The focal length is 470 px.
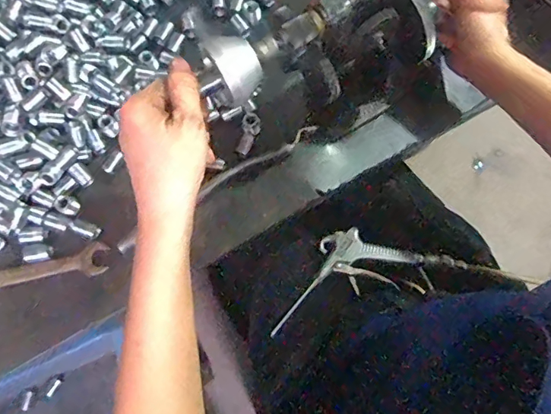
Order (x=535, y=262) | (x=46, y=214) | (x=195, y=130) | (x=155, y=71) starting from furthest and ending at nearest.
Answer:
1. (x=535, y=262)
2. (x=155, y=71)
3. (x=46, y=214)
4. (x=195, y=130)

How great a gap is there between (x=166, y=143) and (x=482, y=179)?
103.2 cm

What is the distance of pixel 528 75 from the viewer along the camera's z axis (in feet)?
1.493

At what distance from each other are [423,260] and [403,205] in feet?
0.255

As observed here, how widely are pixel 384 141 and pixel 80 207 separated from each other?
331 millimetres

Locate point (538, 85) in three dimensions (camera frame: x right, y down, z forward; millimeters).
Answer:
(258, -119, 453)

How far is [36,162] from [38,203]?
4.1 cm

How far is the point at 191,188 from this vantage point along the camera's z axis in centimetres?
33.2

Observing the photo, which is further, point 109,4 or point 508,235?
point 508,235

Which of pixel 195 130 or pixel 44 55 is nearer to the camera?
pixel 195 130

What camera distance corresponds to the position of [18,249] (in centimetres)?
47.2

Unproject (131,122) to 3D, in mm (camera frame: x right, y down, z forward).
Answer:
(-98, -57, 321)

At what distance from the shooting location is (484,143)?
1.152 meters

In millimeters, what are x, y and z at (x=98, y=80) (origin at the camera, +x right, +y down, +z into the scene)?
(-188, -135, 506)

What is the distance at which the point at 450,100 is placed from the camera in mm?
535

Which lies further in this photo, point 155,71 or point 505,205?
point 505,205

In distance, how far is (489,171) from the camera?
3.788 feet

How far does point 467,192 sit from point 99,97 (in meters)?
0.954

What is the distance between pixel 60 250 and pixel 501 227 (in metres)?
0.999

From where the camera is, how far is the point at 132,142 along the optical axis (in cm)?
32.2

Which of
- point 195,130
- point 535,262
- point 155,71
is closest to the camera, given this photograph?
point 195,130

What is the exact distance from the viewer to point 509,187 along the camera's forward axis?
44.29 inches

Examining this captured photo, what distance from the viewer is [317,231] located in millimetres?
615
